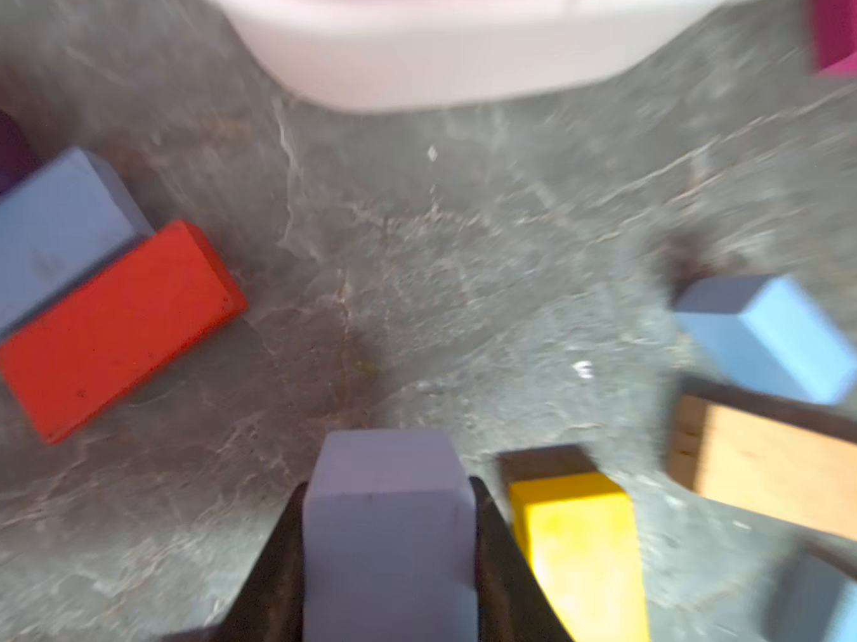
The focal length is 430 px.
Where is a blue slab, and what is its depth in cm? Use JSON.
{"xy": [770, 340], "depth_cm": 11.0}
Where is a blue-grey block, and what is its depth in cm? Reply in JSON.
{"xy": [39, 240], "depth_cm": 11.8}
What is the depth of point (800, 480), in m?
0.120
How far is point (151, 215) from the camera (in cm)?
13.4
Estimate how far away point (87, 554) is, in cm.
12.6
